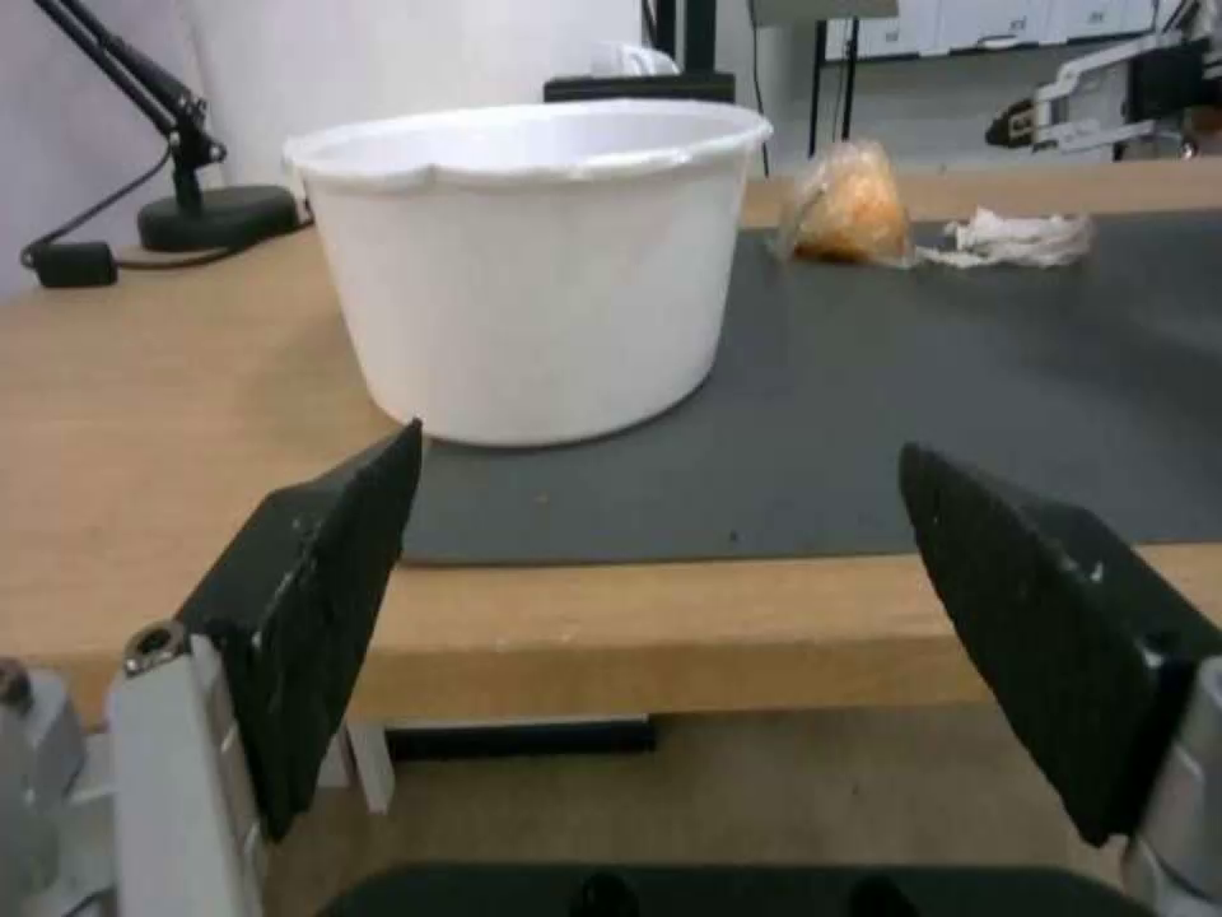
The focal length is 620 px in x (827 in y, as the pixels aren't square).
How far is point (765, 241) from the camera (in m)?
0.50
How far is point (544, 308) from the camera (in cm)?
24.1
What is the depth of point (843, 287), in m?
0.41
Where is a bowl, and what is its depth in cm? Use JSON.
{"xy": [535, 266], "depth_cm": 23.1}
